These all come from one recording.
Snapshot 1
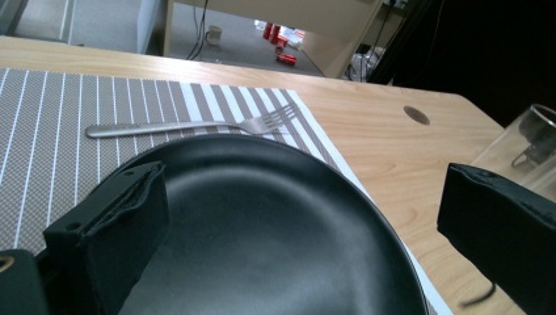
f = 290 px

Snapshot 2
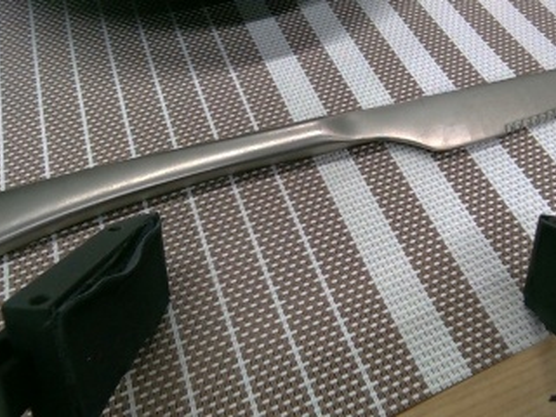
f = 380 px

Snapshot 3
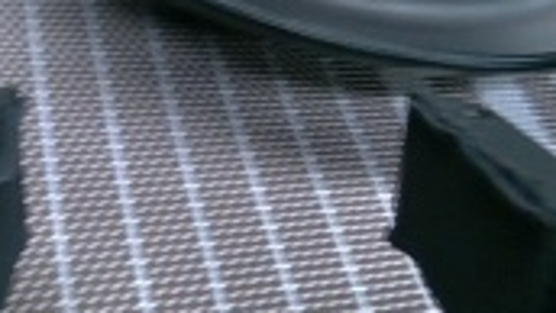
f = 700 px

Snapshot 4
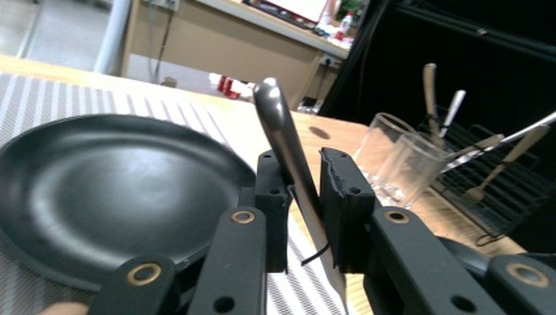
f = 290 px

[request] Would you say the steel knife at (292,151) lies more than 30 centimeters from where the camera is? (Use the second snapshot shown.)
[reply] No.
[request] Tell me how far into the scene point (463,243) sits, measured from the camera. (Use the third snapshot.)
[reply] 8.8 centimeters.
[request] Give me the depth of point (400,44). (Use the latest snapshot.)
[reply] 145.7 centimeters.
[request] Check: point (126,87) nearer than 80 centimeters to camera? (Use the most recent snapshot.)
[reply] Yes.
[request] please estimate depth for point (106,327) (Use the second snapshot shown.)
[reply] 6.6 centimeters.
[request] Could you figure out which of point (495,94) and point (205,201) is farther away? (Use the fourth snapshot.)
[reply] Point (495,94).
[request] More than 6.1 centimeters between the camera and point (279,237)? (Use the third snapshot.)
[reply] Yes.
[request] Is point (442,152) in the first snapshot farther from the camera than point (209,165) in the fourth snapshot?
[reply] Yes.
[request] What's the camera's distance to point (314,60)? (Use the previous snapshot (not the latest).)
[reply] 16.1 centimeters.
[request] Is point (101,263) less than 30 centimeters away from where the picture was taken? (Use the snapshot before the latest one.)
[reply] Yes.
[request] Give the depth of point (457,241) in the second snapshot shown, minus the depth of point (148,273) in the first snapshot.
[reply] -5.6 centimeters.
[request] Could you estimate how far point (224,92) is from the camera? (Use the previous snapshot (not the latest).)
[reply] 14.8 centimeters.
